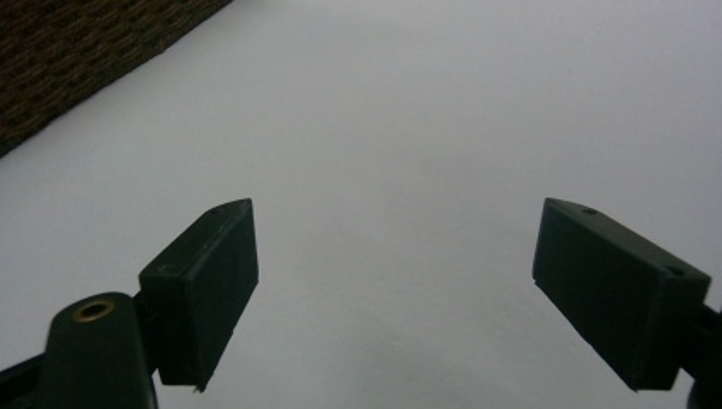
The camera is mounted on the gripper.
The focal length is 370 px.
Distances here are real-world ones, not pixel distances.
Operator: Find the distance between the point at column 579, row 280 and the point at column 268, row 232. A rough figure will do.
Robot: about 7 inches
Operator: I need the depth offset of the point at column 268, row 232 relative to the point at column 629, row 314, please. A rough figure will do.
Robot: about 6 inches
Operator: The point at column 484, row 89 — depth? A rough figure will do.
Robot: about 10 inches
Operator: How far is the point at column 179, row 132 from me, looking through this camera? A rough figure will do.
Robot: about 11 inches
